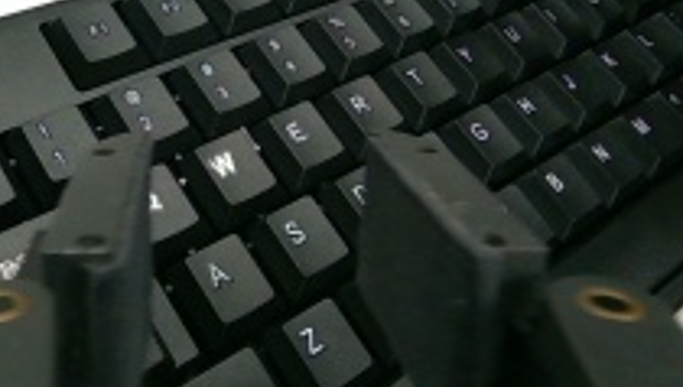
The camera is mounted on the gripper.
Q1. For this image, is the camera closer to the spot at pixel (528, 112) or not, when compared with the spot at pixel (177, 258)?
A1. No.

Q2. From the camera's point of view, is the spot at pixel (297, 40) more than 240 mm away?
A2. No.

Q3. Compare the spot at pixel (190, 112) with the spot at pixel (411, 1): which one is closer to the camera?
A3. The spot at pixel (190, 112).

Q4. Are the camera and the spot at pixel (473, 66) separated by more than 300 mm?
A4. No.

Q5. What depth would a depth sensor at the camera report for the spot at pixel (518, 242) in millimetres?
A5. Roughly 75 mm.

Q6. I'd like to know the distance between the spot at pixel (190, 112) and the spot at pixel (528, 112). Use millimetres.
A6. Roughly 84 mm.

